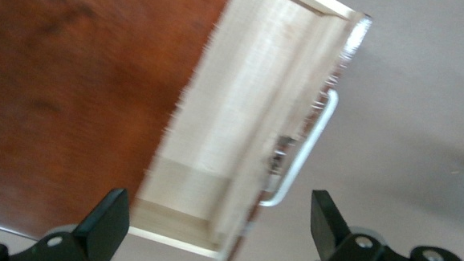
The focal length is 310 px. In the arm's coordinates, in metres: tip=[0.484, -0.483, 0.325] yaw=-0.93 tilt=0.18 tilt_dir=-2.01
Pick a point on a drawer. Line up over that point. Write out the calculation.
Drawer: pixel (246, 110)
Where the gripper would land: (215, 97)
Error right in the picture ≈ 0.036 m
Error up in the picture ≈ -0.018 m
Picture right, in the arm's axes = (cos(yaw), sin(yaw)) = (cos(-0.93), sin(-0.93)) = (0.598, -0.802)
Picture up, in the arm's axes = (-sin(yaw), cos(yaw)) = (0.802, 0.598)
Move = error right × picture right + error up × picture up = 0.036 × (0.598, -0.802) + (-0.018) × (0.802, 0.598) = (0.007, -0.040) m
Target = tip + move = (0.484, -0.483) + (0.007, -0.040) = (0.491, -0.523) m
Length of the move = √(0.007² + (-0.040)²) = 0.041 m
Lined up before the move (within 0.02 m)? 0.041 ≥ 0.02, so no
